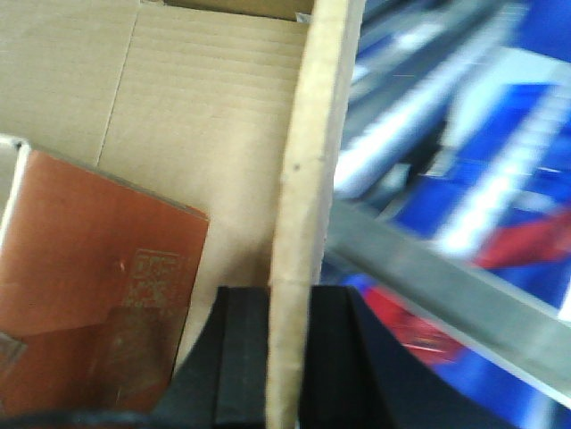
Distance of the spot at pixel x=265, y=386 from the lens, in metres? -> 0.077 m
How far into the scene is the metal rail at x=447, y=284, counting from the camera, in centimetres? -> 37.3 cm
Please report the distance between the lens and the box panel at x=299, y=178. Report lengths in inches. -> 3.2 in
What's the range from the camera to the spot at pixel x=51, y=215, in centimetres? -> 11.6 cm
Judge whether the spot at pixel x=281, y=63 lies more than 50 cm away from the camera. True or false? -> False
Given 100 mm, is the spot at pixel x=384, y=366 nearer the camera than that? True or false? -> True
